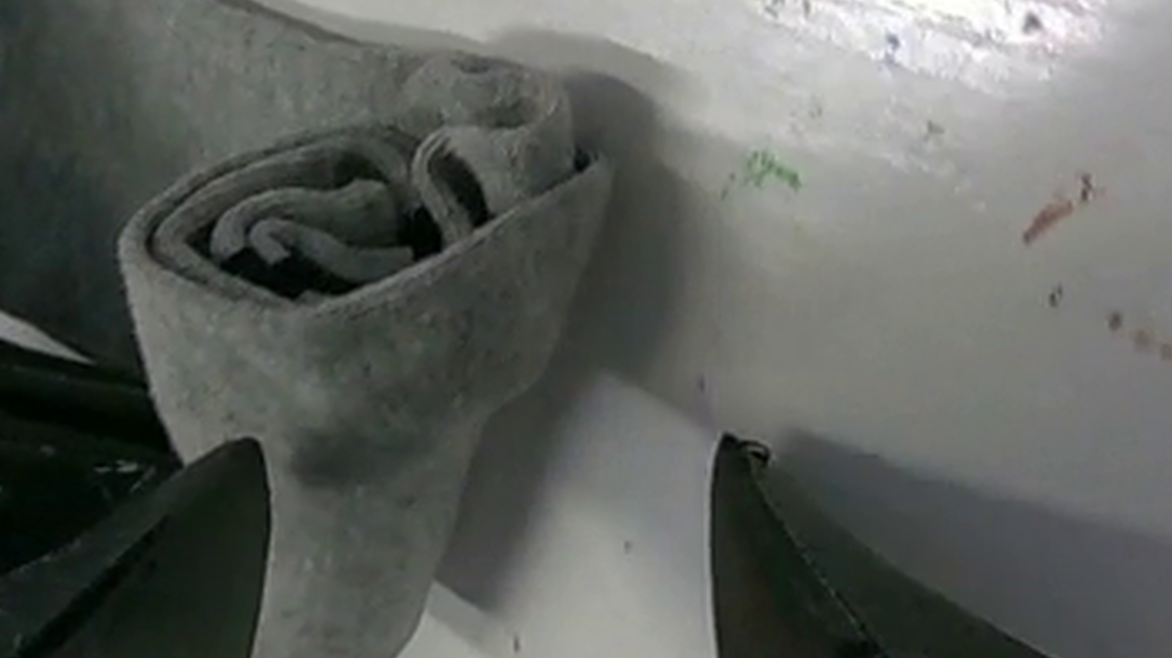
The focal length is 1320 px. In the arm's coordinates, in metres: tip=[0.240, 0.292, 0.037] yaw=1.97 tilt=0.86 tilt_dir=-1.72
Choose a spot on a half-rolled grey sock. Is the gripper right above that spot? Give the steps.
Half-rolled grey sock: at (342, 325)
Spot straight below the gripper: (625, 400)
Offset right in the picture: about -0.009 m
Offset up in the picture: about 0.021 m
Picture right, in the arm's axes = (cos(yaw), sin(yaw)) = (cos(1.97), sin(1.97)) = (-0.389, 0.921)
Picture up, in the arm's axes = (-sin(yaw), cos(yaw)) = (-0.921, -0.389)
Move = offset right * picture right + offset up * picture up = -0.009 * (-0.389, 0.921) + 0.021 * (-0.921, -0.389) = (-0.016, -0.016) m
Goal = tip + move = (0.240, 0.292) + (-0.016, -0.016) = (0.224, 0.276) m
Distance to move = sqrt((-0.016)^2 + (-0.016)^2) = 0.023 m
Lined up (within 0.02 m)? 0.023 >= 0.02, so no
